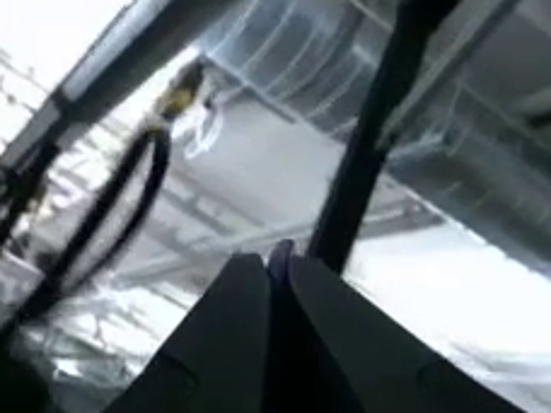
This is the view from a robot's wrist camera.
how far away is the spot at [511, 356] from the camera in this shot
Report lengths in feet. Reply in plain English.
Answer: From where the picture was taken, the spot at [511, 356] is about 14.9 ft away.
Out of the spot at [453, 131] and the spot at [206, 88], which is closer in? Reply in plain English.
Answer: Checking the spot at [453, 131] against the spot at [206, 88], the one with less depth is the spot at [453, 131].
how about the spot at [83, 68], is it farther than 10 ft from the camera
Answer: nope
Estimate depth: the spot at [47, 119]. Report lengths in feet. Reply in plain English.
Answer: The spot at [47, 119] sits 9.4 ft from the camera.
